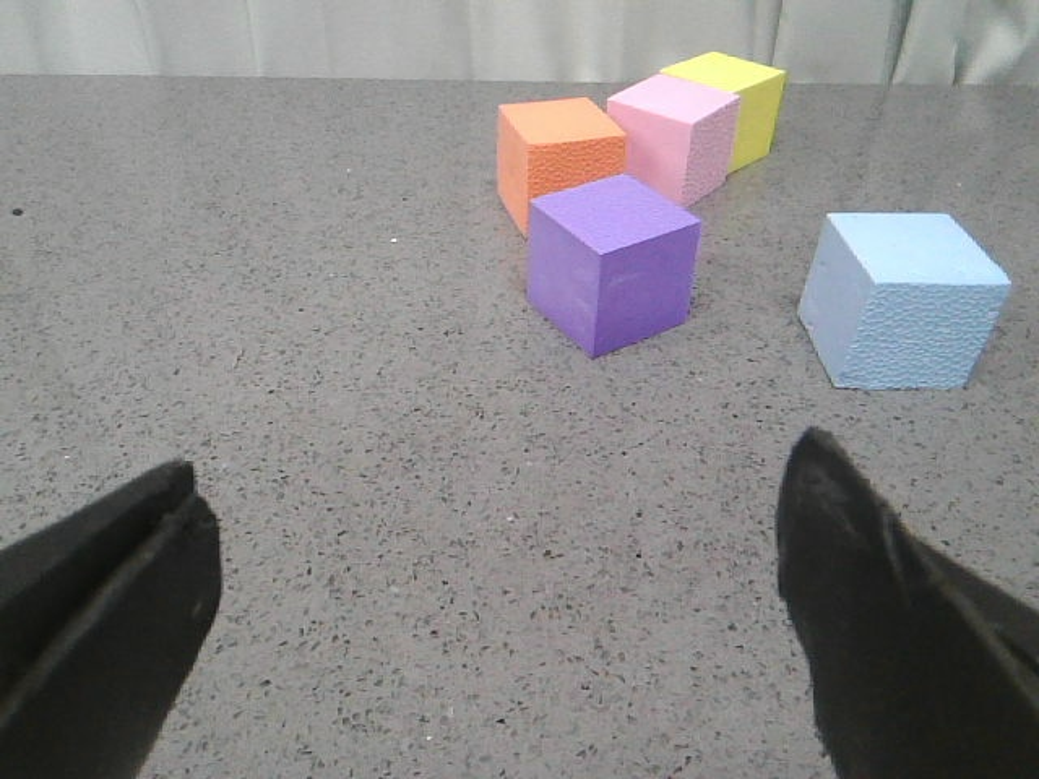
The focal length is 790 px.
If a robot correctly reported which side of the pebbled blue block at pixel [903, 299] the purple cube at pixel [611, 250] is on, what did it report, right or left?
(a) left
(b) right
(a) left
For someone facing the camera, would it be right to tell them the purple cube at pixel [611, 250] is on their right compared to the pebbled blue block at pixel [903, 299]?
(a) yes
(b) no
(a) yes
